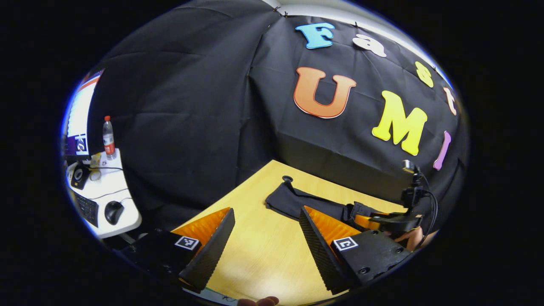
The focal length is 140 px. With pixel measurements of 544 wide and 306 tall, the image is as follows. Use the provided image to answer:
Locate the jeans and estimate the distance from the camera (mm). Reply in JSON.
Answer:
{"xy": [289, 199], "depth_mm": 460}

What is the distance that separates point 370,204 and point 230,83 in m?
1.04

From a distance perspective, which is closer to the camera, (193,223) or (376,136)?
(193,223)

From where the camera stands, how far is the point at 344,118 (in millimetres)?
577

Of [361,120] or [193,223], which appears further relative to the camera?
[361,120]

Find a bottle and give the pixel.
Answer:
(109,136)

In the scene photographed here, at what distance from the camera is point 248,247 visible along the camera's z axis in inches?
9.76

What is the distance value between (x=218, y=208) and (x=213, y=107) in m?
0.54

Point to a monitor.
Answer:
(78,123)

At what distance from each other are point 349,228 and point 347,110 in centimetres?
65.0

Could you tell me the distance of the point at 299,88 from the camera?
24.67 inches

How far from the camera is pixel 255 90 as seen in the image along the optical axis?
684 millimetres

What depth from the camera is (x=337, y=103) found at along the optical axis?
56.9 cm

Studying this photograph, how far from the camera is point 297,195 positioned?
495 mm

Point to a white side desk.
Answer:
[121, 221]

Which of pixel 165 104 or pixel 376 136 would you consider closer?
pixel 165 104

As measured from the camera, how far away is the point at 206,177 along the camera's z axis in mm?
762

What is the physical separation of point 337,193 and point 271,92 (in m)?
0.68

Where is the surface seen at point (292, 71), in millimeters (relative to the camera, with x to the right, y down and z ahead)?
(116, -535, 615)

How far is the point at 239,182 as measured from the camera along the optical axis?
91.5 cm

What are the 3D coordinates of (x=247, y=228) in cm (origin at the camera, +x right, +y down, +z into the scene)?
(-6.3, 21.6, 30.4)
